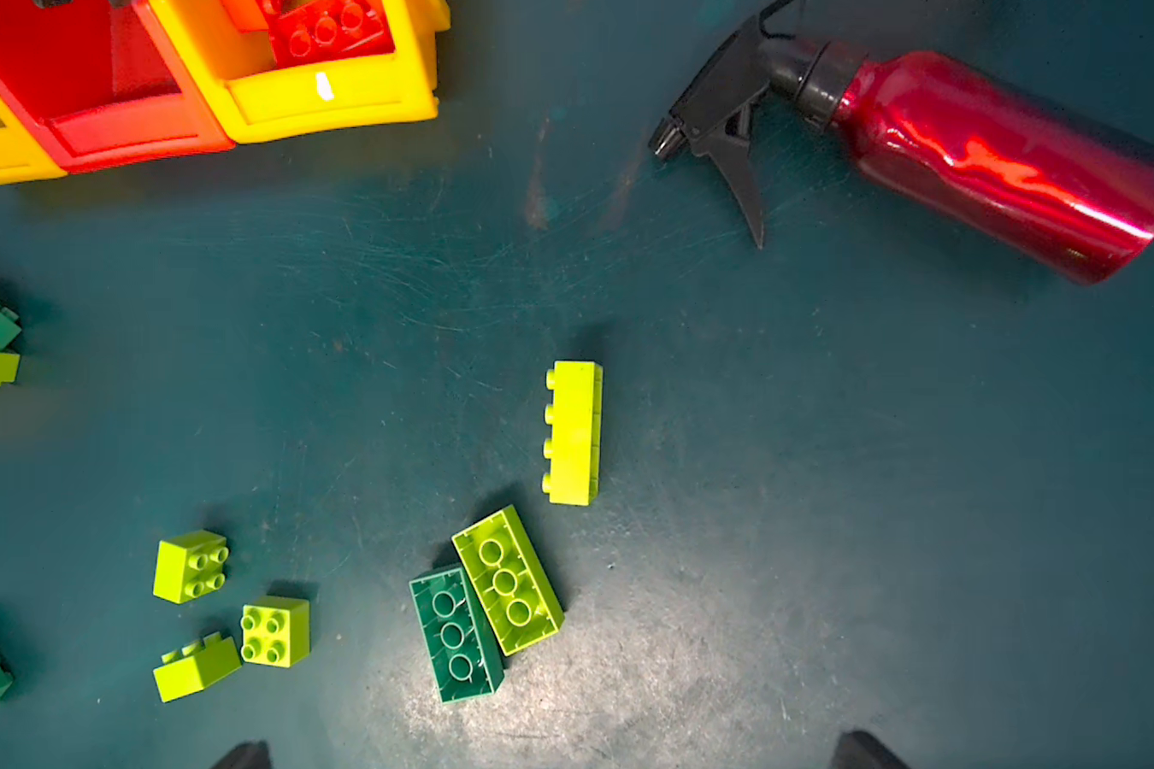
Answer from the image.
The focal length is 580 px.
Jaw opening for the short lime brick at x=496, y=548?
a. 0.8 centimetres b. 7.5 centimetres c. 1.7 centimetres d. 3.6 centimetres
d.
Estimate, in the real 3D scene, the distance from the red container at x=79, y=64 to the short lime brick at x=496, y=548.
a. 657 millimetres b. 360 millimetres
b.
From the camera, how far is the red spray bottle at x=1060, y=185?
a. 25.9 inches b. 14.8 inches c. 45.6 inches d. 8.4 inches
d.
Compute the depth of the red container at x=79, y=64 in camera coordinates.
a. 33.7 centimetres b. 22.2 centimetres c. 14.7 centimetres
a.
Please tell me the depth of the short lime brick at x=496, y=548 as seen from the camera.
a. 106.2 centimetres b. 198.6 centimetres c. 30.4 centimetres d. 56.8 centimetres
c.
